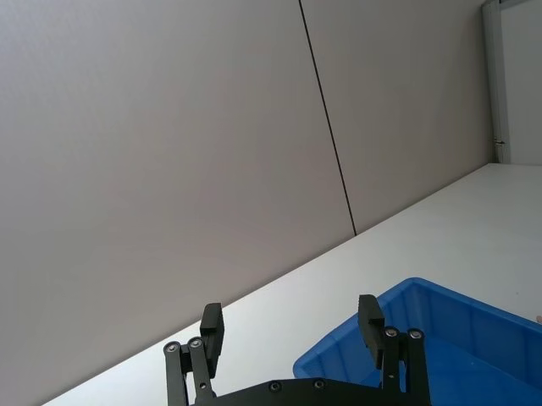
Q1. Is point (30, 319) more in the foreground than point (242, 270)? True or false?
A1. true

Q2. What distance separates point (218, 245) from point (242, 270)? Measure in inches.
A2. 2.5 inches

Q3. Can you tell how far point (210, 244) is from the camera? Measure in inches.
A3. 20.7 inches

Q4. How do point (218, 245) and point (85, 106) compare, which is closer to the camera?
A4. point (85, 106)

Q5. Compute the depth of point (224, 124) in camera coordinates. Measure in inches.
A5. 20.0 inches

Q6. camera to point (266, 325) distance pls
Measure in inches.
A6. 18.7 inches

